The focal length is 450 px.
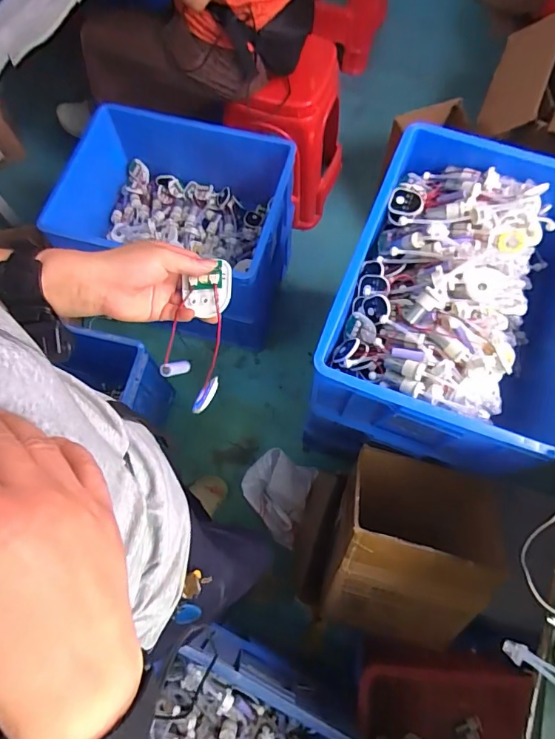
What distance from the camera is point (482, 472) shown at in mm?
905

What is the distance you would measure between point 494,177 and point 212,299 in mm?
690

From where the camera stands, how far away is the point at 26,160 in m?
1.85

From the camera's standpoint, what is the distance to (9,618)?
0.485 ft

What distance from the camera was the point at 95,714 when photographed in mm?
153

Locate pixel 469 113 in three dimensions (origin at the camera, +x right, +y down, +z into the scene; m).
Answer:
(0.624, -0.828, 1.503)

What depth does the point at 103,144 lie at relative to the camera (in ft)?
4.42

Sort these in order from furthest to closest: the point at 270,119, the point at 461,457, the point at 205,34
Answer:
the point at 270,119
the point at 205,34
the point at 461,457

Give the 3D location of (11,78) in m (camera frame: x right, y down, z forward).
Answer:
(-0.972, -1.061, 1.685)

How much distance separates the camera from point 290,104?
1.32 m

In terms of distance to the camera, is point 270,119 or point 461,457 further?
point 270,119

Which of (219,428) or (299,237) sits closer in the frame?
(219,428)

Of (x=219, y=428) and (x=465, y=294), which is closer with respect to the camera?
(x=465, y=294)

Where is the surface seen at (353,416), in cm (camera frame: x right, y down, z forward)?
(15.2, 9.4, 89.9)

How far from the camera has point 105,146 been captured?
1353 mm

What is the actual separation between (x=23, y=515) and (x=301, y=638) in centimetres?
127.9

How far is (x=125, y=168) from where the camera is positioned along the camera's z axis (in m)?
1.43

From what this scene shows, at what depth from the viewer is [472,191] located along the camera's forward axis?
2.717ft

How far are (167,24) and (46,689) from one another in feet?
4.97

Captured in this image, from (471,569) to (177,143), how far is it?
51.15 inches

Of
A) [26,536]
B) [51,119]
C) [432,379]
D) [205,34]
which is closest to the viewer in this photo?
[26,536]

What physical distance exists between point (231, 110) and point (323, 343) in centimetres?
100.6

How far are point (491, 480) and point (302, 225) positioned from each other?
1.19m
